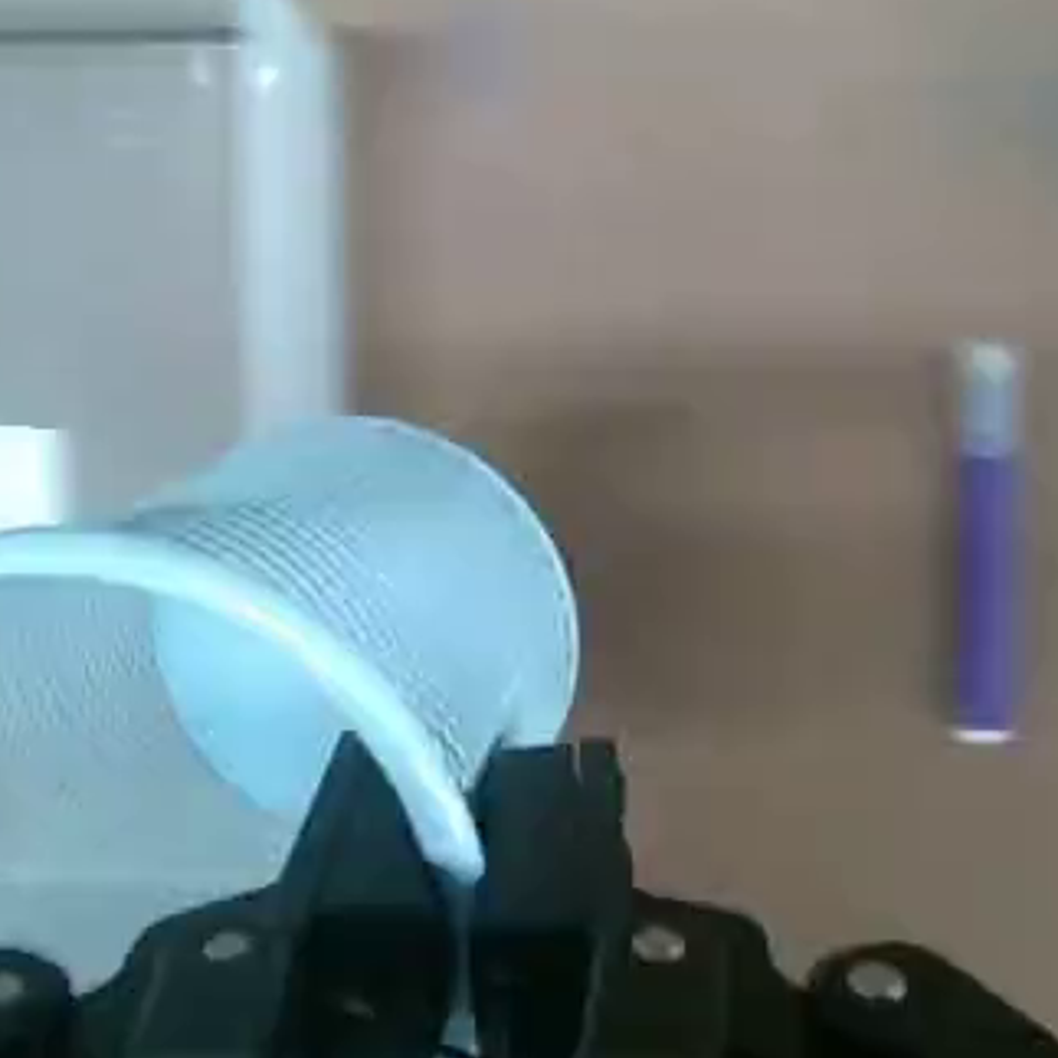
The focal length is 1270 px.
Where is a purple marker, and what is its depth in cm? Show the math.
Location: (987, 365)
Edge pixels: (988, 742), (992, 342)
Apparent size = sqrt((992 - 988)^2 + (742 - 342)^2) = 400 px
Physical size ≈ 13.2 cm
Distance from the camera = focal length * physical size / apparent size = 1270 * 13.2 / 400 = 41.9 cm
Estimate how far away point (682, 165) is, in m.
0.397
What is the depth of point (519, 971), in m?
0.111
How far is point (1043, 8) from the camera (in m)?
0.383
